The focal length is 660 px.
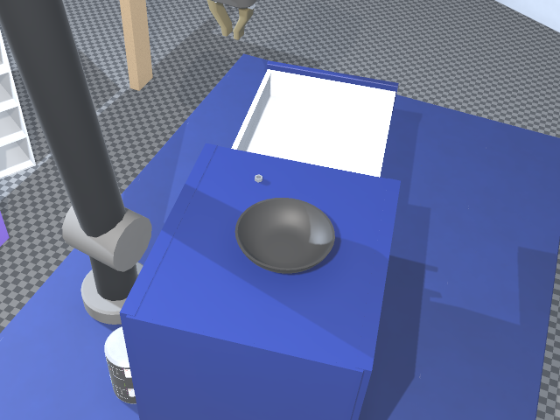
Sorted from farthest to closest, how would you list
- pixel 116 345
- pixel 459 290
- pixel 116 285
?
pixel 459 290 → pixel 116 285 → pixel 116 345

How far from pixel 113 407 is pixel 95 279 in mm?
209

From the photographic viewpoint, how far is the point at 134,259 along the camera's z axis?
1042 mm

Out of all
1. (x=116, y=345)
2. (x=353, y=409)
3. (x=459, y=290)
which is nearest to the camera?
(x=353, y=409)

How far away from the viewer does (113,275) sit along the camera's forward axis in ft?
3.469

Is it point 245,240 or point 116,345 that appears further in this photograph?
point 116,345

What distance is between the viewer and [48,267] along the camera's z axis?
2.364 metres

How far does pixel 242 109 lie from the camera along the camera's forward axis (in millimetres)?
1568

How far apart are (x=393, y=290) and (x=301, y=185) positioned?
0.403 metres

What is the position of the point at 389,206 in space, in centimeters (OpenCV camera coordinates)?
(14.4, -0.5, 86.4)

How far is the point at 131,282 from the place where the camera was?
1096mm

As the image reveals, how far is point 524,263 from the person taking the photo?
1264mm

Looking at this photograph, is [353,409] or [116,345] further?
[116,345]

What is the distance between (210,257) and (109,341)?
10.85 inches

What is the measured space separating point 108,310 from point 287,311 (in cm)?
46.4

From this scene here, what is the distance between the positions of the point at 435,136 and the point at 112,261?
85.7 cm

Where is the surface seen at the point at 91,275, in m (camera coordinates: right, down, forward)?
(-0.327, 0.113, 1.139)

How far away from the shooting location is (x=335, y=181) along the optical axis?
894mm

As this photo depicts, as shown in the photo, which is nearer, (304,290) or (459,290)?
(304,290)

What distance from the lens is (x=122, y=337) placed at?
964mm

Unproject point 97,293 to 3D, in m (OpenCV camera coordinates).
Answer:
(-0.309, 0.141, 1.112)

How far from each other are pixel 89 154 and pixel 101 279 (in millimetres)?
280

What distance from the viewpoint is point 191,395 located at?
801 millimetres
